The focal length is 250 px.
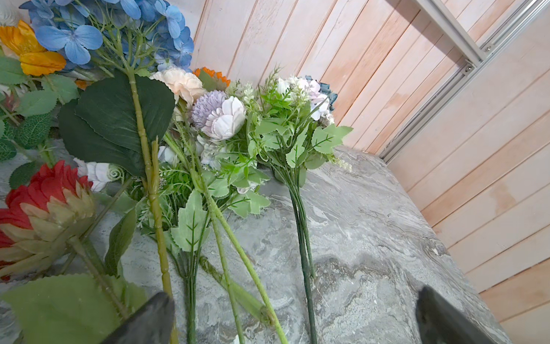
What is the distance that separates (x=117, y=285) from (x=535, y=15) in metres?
0.985

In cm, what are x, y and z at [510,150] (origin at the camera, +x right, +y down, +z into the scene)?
(61.4, -5.2, 59.9)

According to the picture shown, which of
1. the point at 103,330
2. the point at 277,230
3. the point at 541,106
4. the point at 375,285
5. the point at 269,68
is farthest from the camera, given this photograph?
the point at 541,106

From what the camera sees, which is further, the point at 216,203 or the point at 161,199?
the point at 216,203

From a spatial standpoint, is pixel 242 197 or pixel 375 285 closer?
pixel 242 197

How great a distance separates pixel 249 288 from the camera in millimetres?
311

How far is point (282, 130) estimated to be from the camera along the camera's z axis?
0.946 ft

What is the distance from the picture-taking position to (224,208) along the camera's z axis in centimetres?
33.4

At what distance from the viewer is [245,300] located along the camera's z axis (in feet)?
0.925

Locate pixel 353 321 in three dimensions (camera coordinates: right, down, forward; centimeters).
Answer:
(11.3, 19.7, 35.2)

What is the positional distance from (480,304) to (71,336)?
72.9cm

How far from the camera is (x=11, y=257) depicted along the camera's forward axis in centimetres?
19.0

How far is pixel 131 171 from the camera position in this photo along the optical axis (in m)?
0.277

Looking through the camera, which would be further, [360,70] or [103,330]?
[360,70]

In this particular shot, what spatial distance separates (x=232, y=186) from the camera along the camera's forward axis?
0.341 m

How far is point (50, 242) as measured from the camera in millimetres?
201

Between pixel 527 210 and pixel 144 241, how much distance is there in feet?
2.664

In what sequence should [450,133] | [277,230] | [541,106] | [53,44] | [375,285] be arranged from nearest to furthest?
[53,44], [277,230], [375,285], [541,106], [450,133]

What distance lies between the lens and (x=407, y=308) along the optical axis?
16.50 inches

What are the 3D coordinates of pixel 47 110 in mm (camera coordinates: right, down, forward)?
(-258, -67, 300)

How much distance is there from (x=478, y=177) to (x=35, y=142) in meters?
0.903

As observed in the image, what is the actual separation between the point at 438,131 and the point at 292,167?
0.643m

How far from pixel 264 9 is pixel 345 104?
323 mm
